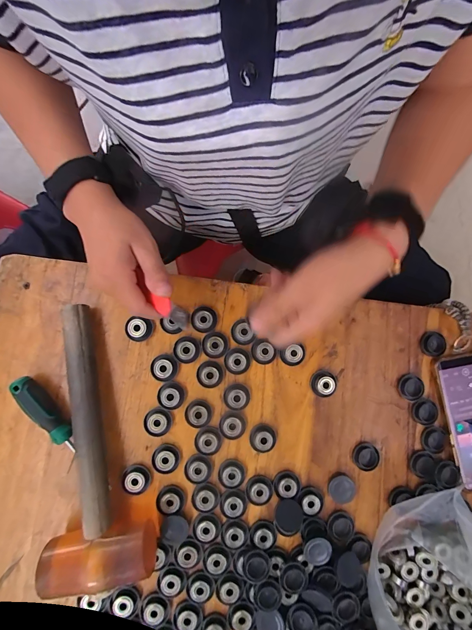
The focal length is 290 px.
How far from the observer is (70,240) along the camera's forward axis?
465 millimetres

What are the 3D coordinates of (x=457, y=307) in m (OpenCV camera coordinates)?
(0.309, -0.011, 0.407)

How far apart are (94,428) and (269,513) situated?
0.23 meters

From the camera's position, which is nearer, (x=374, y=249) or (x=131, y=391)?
(x=374, y=249)

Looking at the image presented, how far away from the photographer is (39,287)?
1.185ft

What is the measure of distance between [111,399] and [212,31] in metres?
0.35

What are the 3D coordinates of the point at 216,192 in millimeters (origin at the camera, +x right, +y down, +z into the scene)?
(-21, -132, 314)

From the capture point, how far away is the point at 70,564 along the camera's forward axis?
0.30m

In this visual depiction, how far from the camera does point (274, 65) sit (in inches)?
7.69

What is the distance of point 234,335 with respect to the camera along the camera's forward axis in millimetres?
363

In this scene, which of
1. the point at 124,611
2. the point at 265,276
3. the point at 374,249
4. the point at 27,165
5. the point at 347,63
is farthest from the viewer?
the point at 27,165

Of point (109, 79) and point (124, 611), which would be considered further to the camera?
point (124, 611)

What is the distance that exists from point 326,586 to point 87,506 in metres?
0.28

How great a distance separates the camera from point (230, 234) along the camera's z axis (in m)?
0.46

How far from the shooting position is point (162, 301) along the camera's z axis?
27.3cm

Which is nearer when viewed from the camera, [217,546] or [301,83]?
[301,83]

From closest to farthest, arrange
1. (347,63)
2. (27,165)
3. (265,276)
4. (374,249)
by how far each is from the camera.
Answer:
(347,63), (374,249), (265,276), (27,165)

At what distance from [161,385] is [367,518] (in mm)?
304

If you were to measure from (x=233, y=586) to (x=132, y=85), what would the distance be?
0.50m

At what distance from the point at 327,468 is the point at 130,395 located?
0.26 metres

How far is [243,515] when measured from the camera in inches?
13.88

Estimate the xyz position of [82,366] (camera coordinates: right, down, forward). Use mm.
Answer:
(-171, 58, 326)

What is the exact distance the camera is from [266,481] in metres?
0.36
